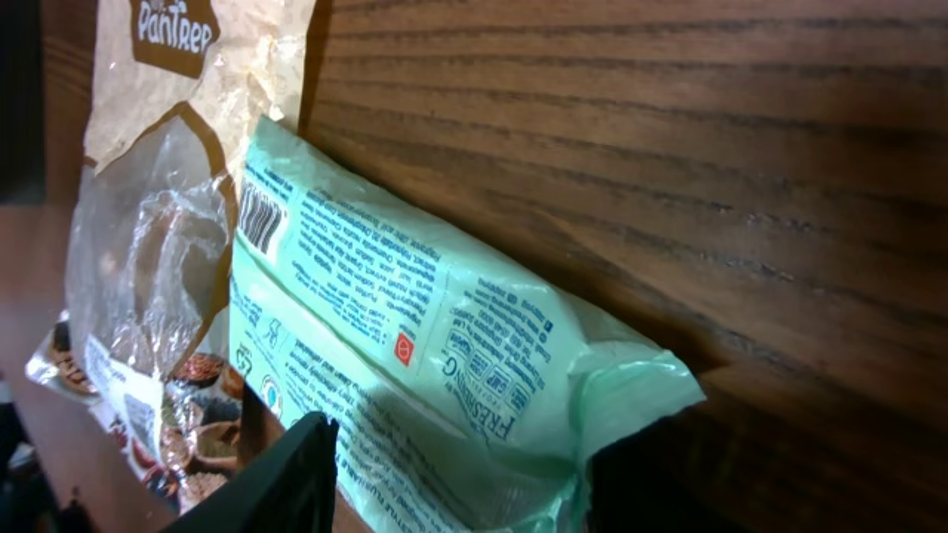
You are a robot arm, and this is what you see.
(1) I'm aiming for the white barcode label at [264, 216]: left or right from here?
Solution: left
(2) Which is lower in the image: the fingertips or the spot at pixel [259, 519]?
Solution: the spot at pixel [259, 519]
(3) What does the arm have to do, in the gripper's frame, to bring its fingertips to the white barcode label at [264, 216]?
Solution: left by 5.7 cm, up by 2.8 cm, forward by 5.3 cm
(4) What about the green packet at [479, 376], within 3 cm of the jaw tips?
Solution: yep
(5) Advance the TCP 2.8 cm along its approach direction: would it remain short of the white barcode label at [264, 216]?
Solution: yep
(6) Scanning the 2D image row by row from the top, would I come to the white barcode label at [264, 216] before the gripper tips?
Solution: yep
